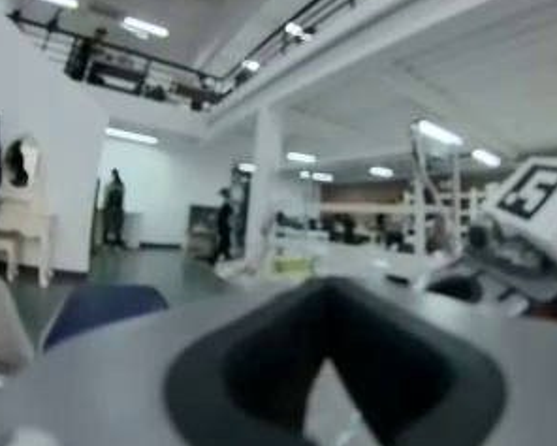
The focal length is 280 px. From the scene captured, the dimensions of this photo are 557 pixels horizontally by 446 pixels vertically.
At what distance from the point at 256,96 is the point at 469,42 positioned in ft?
8.889

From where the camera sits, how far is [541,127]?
3.258m

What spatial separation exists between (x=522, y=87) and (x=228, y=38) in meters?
5.795

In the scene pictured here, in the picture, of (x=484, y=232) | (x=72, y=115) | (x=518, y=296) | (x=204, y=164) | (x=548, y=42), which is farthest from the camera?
(x=204, y=164)

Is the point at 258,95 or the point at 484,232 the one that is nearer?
the point at 484,232

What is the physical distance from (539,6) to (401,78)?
1429 millimetres

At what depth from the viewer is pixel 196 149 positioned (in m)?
6.094

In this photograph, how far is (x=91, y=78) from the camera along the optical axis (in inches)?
171.61

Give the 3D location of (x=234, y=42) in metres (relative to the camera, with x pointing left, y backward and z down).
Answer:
(1.297, -6.361, -4.576)

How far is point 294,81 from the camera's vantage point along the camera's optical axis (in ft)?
9.331

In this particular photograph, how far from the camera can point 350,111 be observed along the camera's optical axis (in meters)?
3.927

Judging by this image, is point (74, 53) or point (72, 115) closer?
point (72, 115)

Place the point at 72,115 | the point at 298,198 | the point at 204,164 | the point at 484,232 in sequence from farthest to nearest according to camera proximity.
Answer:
1. the point at 298,198
2. the point at 204,164
3. the point at 72,115
4. the point at 484,232

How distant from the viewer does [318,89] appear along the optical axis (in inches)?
108.76

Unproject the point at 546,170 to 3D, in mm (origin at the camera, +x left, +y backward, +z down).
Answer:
(-186, -146, -24)

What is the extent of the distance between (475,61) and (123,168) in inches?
240.85

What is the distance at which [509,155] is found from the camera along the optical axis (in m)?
4.435

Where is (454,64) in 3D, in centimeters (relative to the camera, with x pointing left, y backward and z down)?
(-174.6, -216.0, -149.2)

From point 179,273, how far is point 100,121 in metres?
2.463

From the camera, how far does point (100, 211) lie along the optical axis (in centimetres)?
495.9

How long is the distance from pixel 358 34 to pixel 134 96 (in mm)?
4062

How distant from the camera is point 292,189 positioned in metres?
7.093

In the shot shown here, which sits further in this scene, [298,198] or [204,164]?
[298,198]
